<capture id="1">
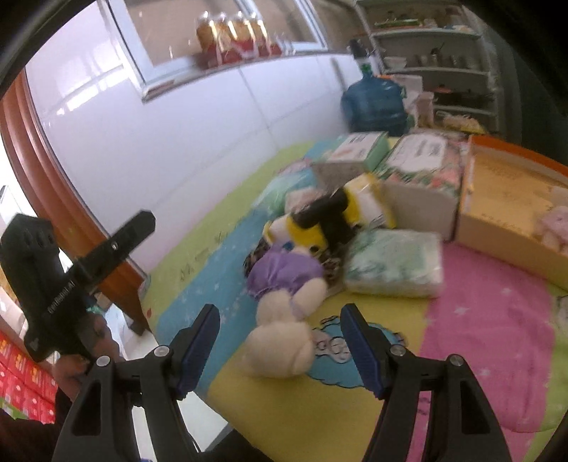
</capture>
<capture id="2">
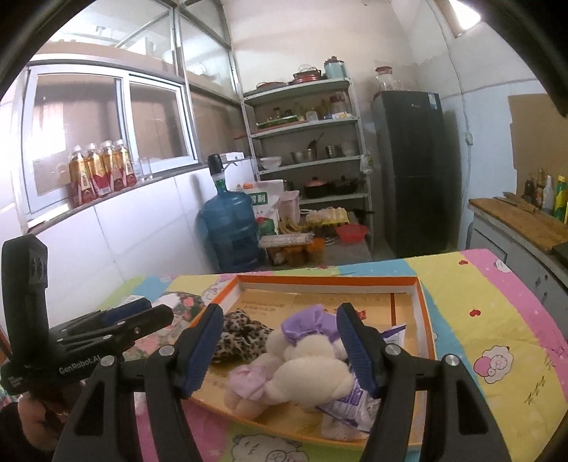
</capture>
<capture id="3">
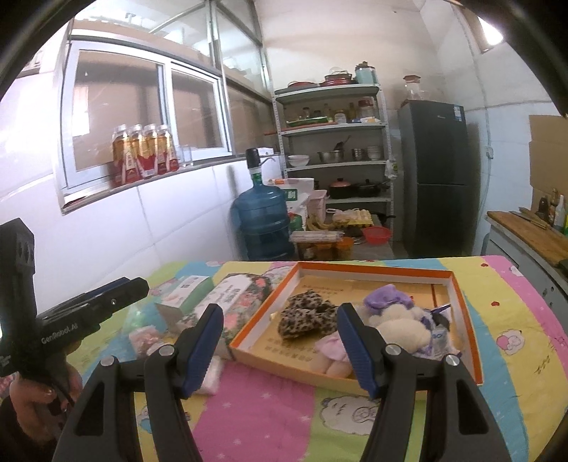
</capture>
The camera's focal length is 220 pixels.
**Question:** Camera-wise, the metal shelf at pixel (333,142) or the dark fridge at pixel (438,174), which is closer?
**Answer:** the dark fridge

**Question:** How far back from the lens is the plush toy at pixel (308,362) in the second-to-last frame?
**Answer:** approx. 0.146 metres

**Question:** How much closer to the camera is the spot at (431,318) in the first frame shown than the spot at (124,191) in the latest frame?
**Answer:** 0.364 metres

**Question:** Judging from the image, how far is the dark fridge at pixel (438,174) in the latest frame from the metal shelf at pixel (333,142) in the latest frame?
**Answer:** approx. 1.095 metres

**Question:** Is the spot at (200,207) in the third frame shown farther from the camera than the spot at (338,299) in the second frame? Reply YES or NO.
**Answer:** YES

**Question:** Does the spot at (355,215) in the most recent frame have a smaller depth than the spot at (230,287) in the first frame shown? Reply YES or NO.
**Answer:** NO

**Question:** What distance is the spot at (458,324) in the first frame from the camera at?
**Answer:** approx. 0.107 metres

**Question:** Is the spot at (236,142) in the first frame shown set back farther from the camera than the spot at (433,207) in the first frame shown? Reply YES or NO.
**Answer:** YES

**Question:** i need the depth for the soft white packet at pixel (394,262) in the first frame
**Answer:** approx. 0.142 metres

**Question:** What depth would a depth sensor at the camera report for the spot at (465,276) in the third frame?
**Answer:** approx. 0.313 metres

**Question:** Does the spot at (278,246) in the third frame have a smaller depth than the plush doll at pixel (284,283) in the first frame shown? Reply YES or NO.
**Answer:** NO

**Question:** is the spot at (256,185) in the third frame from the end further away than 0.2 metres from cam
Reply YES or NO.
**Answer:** YES

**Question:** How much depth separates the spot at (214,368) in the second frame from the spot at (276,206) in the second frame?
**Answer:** approx. 1.153 metres

